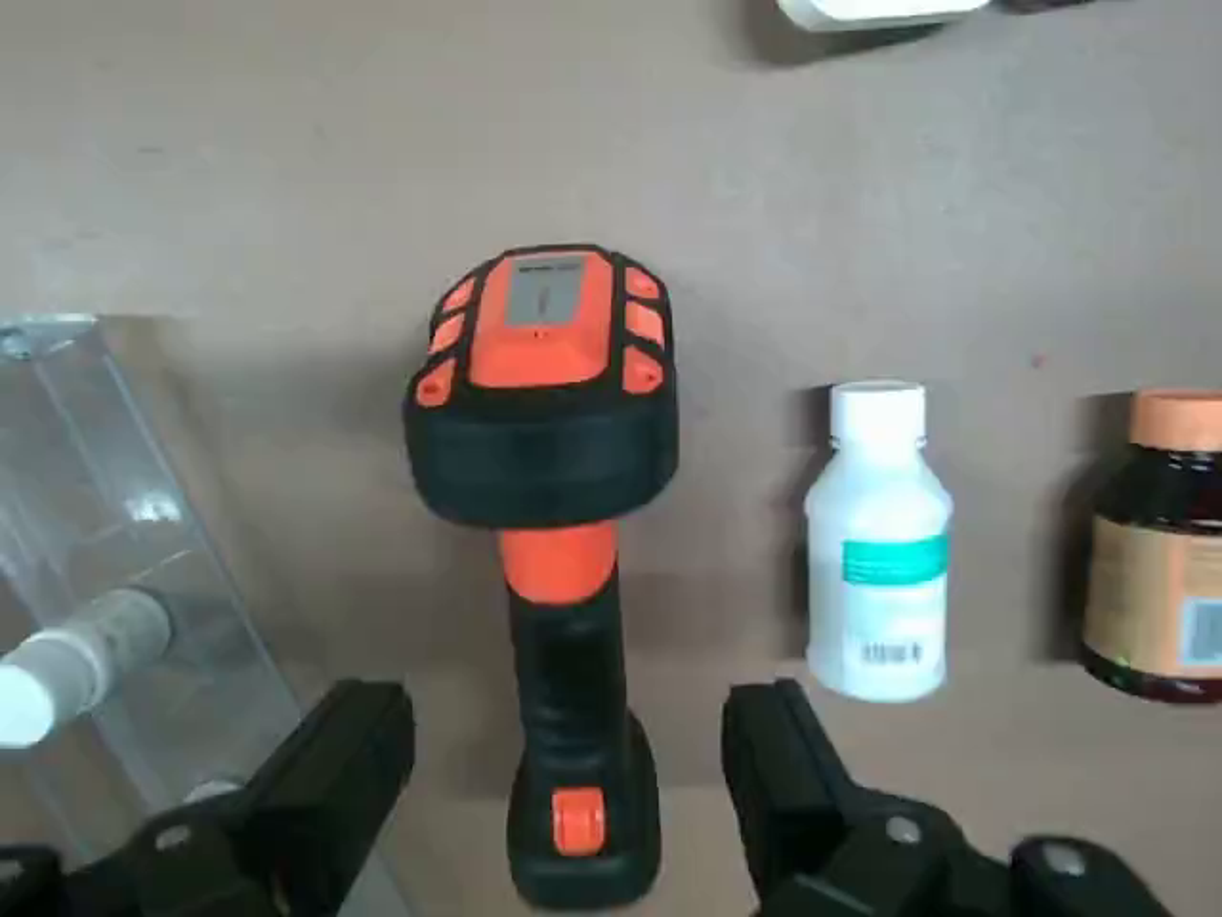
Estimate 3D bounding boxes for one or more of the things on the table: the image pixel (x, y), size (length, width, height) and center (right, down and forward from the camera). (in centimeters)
orange black handheld scanner: [541, 411], [18.1, 6.3, 9.5], [-1.1, 3.2, 21.8] cm
white object: [879, 518], [9.8, 4.0, 4.4], [8.4, 2.4, 24.2] cm

